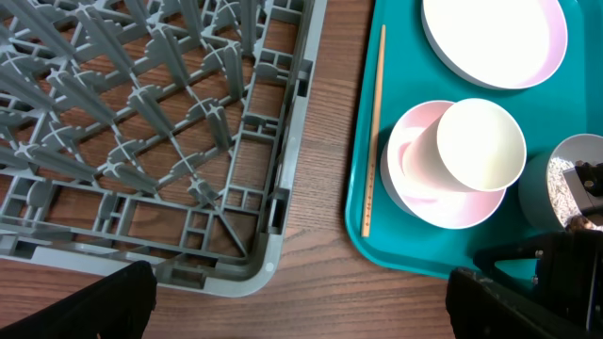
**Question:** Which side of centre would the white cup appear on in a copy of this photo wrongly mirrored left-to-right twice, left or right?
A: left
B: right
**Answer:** B: right

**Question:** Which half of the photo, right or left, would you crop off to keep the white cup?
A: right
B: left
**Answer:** B: left

